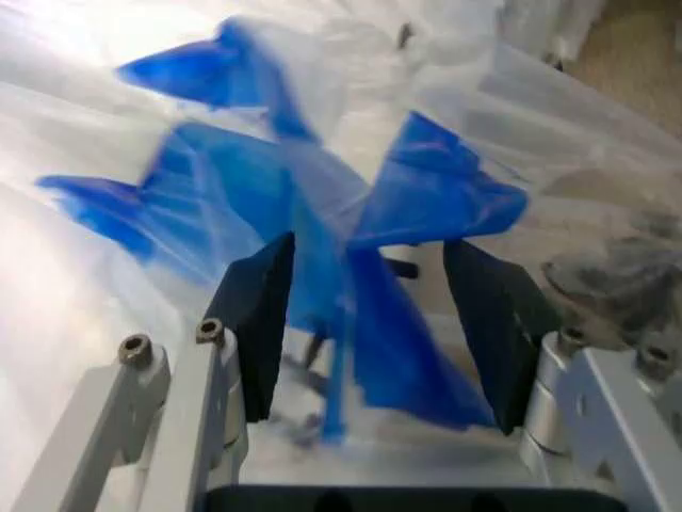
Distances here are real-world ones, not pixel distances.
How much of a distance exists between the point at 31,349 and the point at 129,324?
0.056 meters

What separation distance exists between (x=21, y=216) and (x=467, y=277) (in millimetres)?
229

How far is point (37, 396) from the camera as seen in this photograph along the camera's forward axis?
20.7 cm

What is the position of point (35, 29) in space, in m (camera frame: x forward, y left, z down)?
(0.199, 0.176, -0.100)

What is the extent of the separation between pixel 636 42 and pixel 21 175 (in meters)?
0.776

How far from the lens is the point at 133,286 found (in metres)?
0.211

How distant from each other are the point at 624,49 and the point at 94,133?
0.732m

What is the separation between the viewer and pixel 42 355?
0.205 m

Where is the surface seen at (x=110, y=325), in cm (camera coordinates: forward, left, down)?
(20.5, 13.7, 3.0)

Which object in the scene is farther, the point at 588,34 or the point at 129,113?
the point at 588,34

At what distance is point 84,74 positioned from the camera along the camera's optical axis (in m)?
0.218

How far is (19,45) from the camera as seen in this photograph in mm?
194

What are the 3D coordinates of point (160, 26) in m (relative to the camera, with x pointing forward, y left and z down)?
(0.253, 0.132, -0.129)

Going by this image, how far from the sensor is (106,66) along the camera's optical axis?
0.743 ft

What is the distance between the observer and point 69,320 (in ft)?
0.662

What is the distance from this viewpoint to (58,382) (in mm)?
211

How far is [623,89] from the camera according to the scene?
54.4cm

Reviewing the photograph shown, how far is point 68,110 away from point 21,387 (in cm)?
12.7

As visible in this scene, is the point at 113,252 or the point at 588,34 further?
the point at 588,34

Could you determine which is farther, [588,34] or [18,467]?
[588,34]

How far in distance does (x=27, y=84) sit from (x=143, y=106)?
0.061 m
